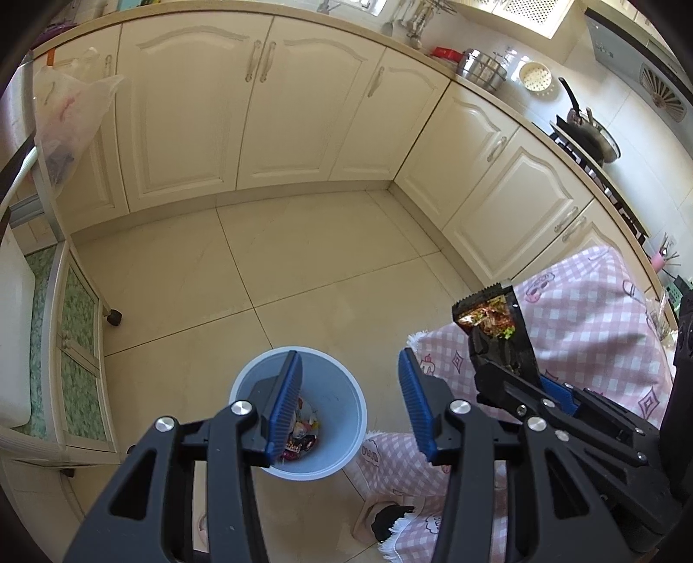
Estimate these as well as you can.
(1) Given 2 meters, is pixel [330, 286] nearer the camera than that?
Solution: yes
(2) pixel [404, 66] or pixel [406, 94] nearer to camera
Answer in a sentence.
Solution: Checking pixel [404, 66] against pixel [406, 94], the one with less depth is pixel [404, 66].
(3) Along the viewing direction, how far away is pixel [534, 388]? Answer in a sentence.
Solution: Relative to the camera, pixel [534, 388] sits at a depth of 0.10 meters.
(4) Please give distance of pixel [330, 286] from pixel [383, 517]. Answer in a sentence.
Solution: The distance from pixel [330, 286] to pixel [383, 517] is 0.74 meters.
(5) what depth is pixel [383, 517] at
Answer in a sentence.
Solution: The camera's distance to pixel [383, 517] comes out to 0.44 meters.
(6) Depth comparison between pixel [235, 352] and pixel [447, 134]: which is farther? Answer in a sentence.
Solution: Comparing pixel [447, 134] and pixel [235, 352], the more distant object is pixel [447, 134].
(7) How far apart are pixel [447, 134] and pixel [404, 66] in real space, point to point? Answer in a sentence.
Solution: In the real scene, pixel [447, 134] and pixel [404, 66] are separated by 0.40 meters, point to point.
